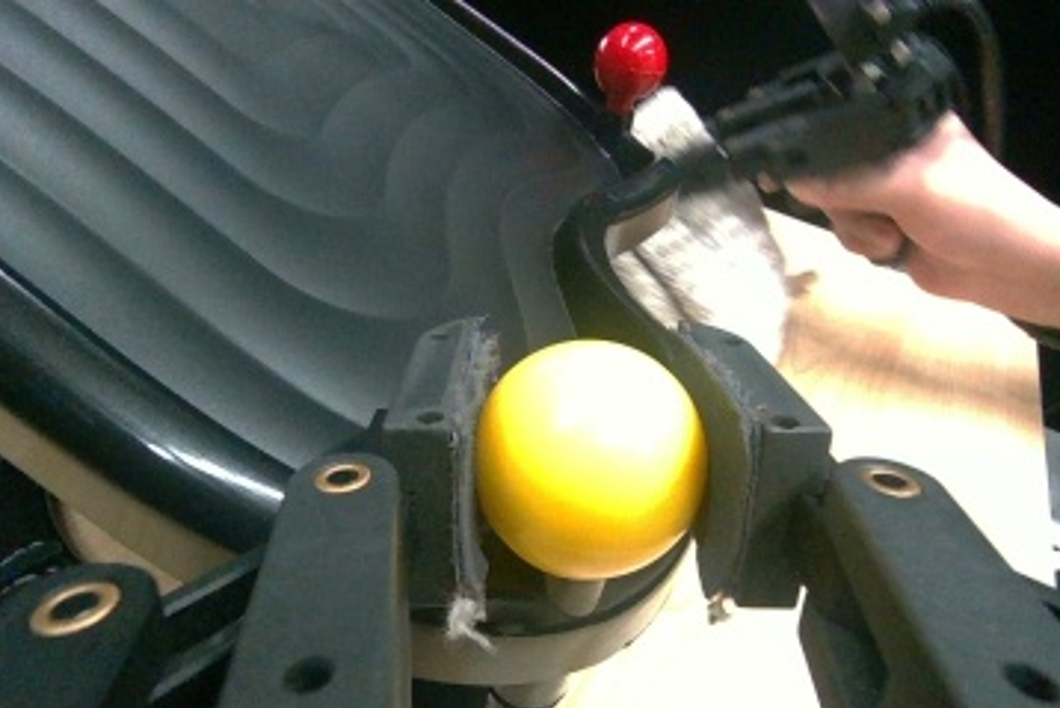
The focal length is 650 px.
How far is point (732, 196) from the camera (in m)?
0.328
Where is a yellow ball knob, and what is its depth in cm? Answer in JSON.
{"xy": [590, 451], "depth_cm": 8.2}
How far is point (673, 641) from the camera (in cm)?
21.9
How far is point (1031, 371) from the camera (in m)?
0.411
